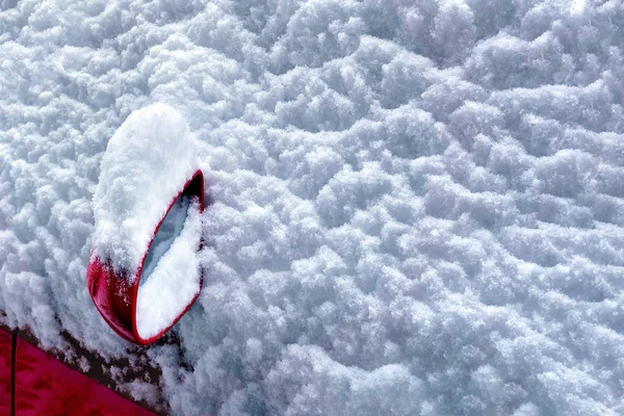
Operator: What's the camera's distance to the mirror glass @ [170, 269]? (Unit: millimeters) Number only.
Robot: 961
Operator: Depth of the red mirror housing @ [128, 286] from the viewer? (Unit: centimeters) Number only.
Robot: 88.1
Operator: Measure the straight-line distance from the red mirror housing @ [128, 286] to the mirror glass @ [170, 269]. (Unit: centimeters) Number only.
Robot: 8.6
